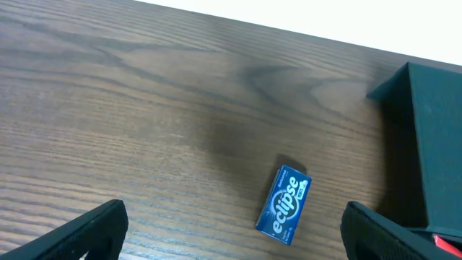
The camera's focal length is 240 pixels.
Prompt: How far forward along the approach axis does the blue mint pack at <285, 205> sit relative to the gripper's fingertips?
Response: 12.2 centimeters

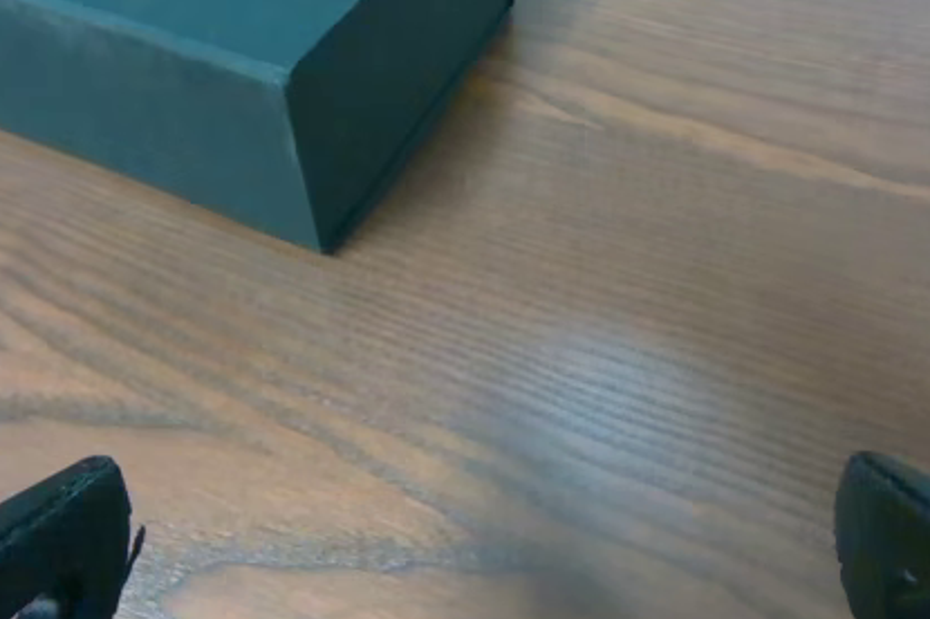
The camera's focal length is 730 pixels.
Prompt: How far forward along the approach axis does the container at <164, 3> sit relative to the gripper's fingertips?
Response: 16.6 centimeters

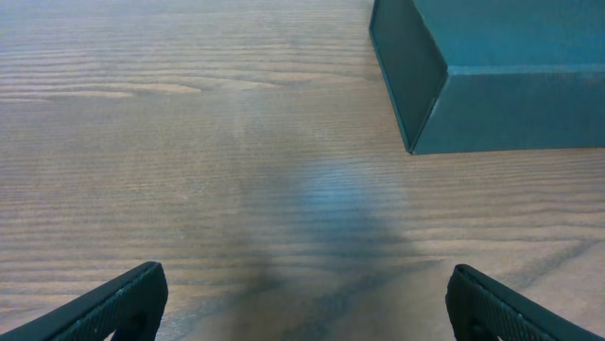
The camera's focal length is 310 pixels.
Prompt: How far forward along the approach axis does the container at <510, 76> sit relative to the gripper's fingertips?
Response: 12.4 centimeters

